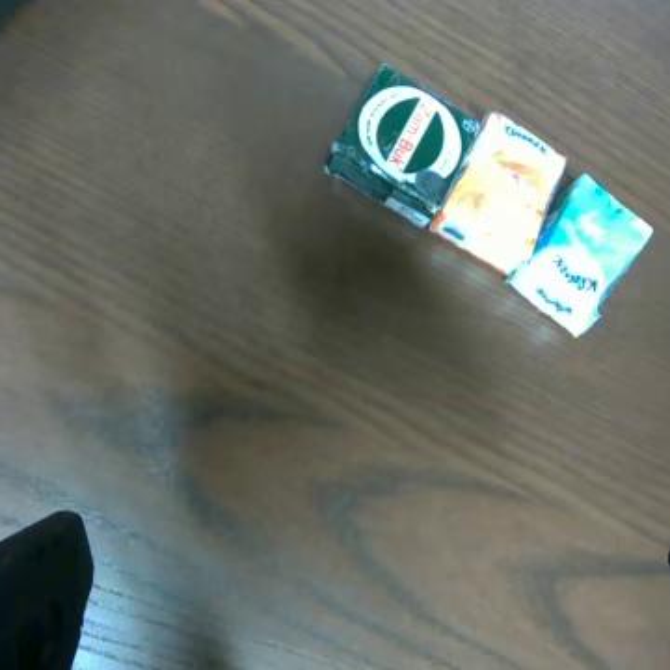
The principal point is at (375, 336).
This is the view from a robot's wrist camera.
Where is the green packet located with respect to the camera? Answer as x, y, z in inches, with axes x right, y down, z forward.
(0.5, -3.9, 12.1)
